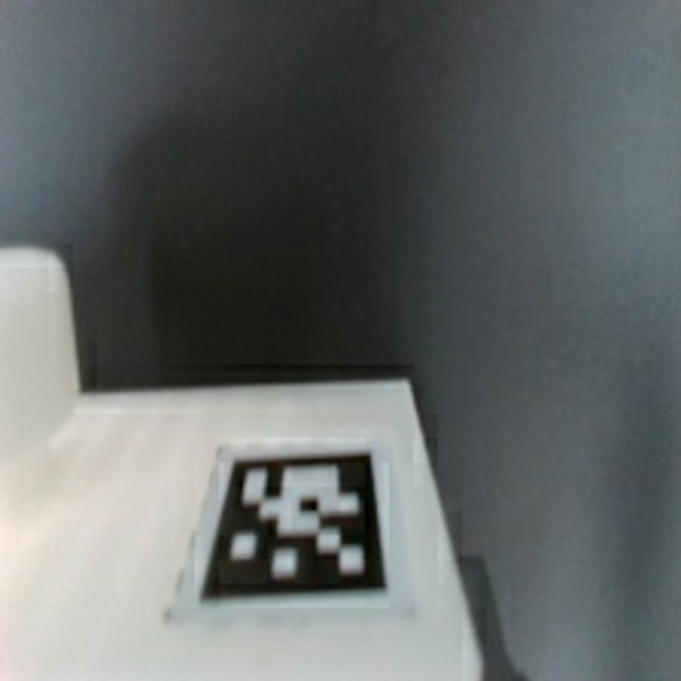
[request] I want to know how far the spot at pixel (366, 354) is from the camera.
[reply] roughly 4.0in
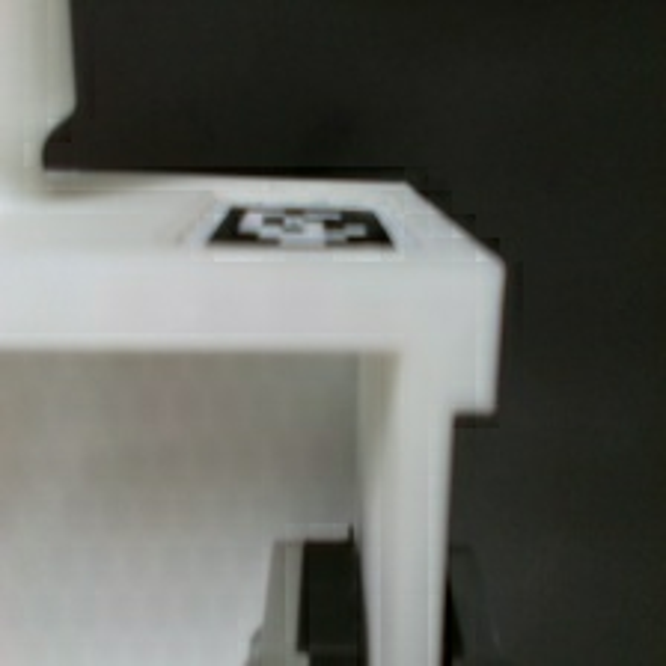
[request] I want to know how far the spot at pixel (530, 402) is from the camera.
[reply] roughly 5.6in
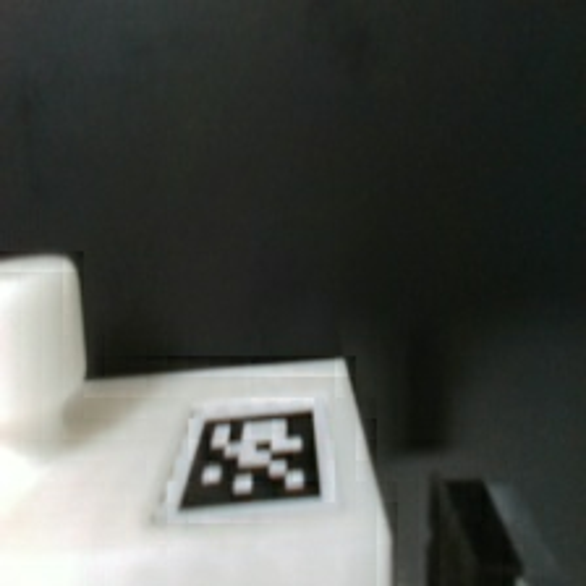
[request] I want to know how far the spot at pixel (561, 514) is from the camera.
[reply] roughly 4.0in
